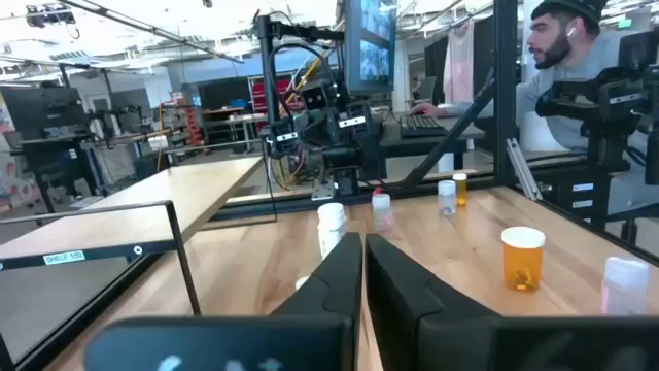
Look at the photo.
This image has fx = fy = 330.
In this image, the depth of the point at [182, 331] is roughly 3.5 cm.
Of the two, the point at [170, 308] and the point at [31, 195], the one nearest the camera is the point at [170, 308].
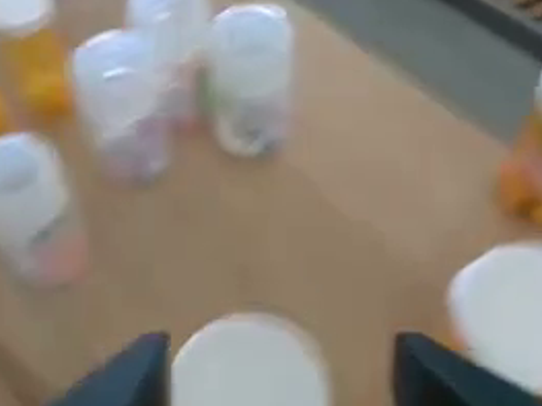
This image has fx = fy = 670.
In this image, the depth of the point at [48, 108] is roughly 30.5 cm.
Of the two, the point at [186, 83] and the point at [13, 180], the one nearest the camera is the point at [13, 180].
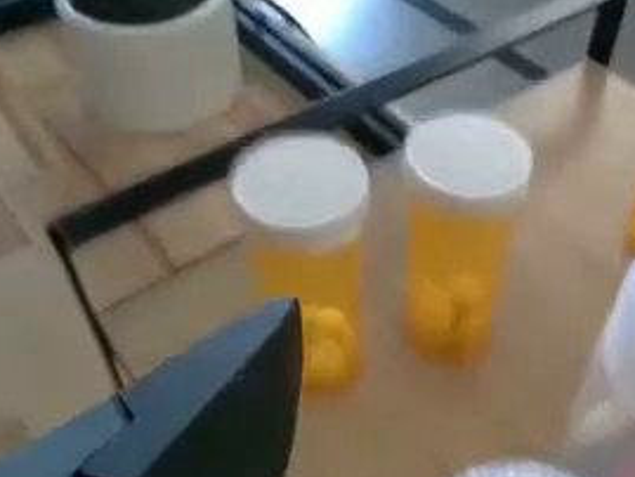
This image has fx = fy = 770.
In this image, the depth of the point at [15, 112] is roughly 51.8 cm.
Of the two, the point at [171, 74] and the point at [133, 400], the one nearest the camera is the point at [133, 400].
